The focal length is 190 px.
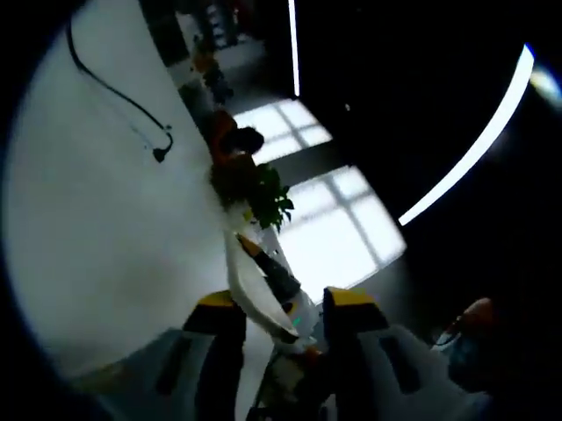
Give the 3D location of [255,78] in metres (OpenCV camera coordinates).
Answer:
(-0.788, -3.285, 3.781)

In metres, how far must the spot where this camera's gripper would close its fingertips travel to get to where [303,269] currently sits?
2.403

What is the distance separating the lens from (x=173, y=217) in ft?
1.159

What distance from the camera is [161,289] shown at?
0.210m

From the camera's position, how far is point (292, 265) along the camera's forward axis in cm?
242.0

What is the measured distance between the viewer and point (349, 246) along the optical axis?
247.2 centimetres

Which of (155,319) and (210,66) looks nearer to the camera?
(155,319)

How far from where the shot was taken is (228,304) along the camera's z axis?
3.36 inches

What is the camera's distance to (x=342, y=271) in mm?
2337

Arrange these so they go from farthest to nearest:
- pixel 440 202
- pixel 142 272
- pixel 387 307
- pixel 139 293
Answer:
1. pixel 387 307
2. pixel 440 202
3. pixel 142 272
4. pixel 139 293

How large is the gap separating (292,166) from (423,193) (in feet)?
6.944

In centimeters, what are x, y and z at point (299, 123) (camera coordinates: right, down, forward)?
(25.5, -168.4, 338.2)

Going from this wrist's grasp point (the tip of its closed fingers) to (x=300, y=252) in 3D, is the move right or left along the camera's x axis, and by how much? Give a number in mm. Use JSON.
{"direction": "right", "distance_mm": 203}

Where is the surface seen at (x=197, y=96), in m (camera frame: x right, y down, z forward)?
(-0.819, -1.031, 1.319)

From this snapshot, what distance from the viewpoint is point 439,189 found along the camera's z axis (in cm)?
143.7

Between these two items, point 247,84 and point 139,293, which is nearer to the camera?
point 139,293

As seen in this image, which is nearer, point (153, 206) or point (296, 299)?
point (296, 299)

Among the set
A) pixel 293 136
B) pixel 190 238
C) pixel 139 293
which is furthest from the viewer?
pixel 293 136

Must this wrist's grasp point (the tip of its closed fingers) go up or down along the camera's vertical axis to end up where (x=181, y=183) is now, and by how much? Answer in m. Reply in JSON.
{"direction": "up", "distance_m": 0.120}

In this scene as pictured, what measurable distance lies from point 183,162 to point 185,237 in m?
0.295

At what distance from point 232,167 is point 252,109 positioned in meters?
3.427

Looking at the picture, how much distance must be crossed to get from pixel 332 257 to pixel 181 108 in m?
2.382

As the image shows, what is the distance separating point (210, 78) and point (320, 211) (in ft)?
8.733

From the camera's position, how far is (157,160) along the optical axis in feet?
1.145

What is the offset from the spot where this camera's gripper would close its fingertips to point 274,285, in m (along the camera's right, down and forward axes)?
(-0.016, 0.072, 0.147)

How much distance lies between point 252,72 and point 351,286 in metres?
5.005

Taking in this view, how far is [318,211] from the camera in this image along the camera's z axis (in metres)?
2.689
